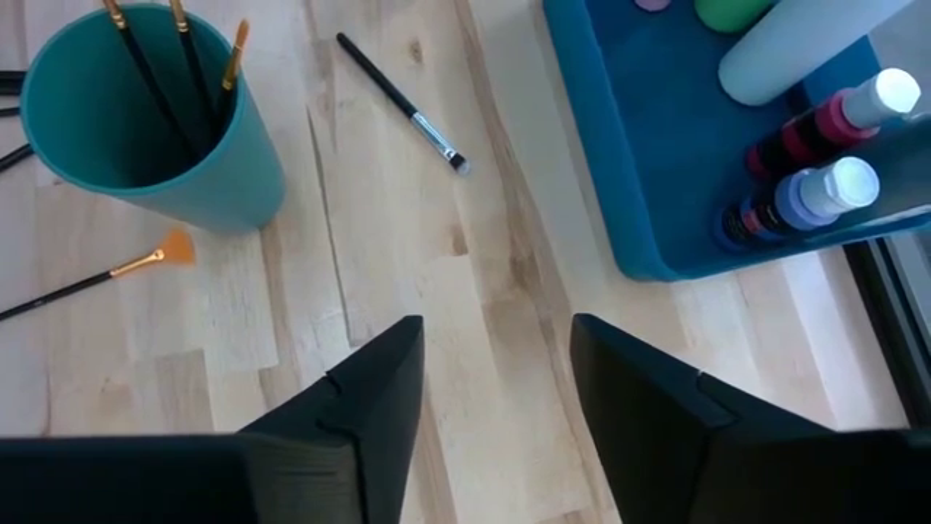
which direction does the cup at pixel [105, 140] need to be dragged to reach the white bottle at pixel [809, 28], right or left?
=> Right.
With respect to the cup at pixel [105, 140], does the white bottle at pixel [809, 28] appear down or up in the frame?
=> Up.
